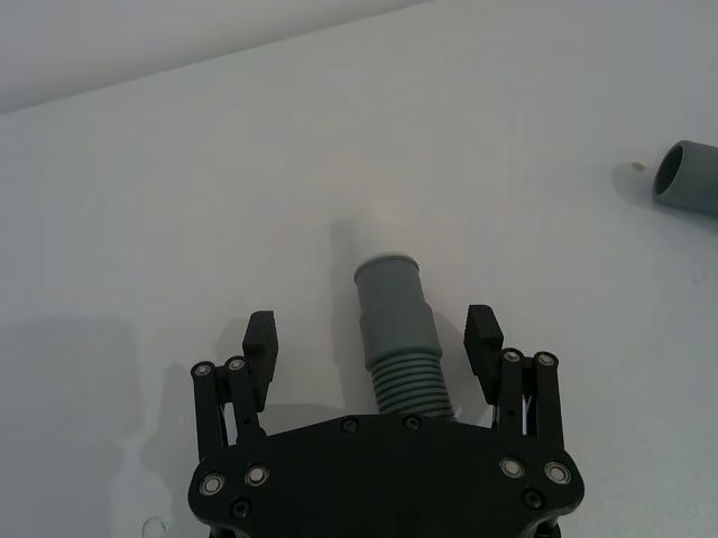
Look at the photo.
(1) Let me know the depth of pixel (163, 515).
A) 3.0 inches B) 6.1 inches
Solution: B
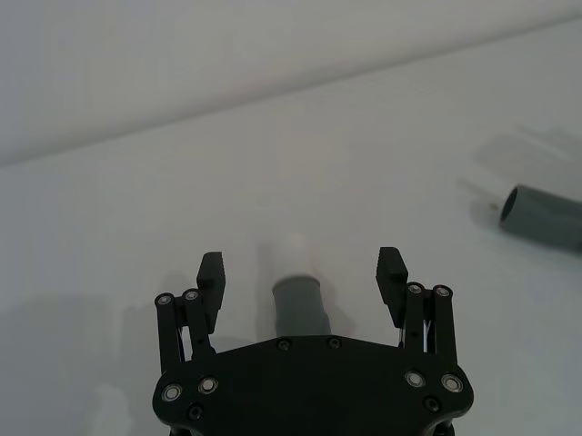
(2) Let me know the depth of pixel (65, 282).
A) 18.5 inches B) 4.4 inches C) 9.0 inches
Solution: C
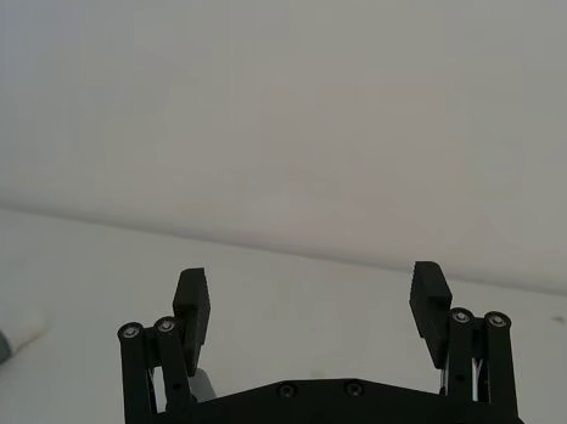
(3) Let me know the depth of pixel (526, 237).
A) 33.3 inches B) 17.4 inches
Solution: B
